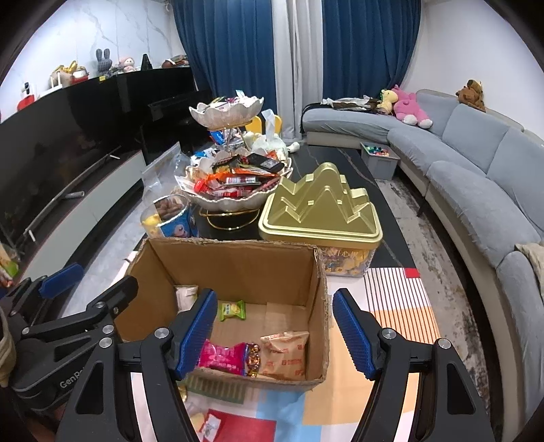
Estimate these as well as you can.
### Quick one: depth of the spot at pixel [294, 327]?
That's 30.0 centimeters.

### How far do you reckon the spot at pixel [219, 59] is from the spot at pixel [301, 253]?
It comes to 262.6 centimeters.

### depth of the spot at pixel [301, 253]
I'd estimate 24.5 centimeters.

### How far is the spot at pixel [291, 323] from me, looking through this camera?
Somewhere near 30.5 centimeters.

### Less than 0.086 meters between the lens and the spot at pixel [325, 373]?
no

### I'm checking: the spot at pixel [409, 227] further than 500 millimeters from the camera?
yes

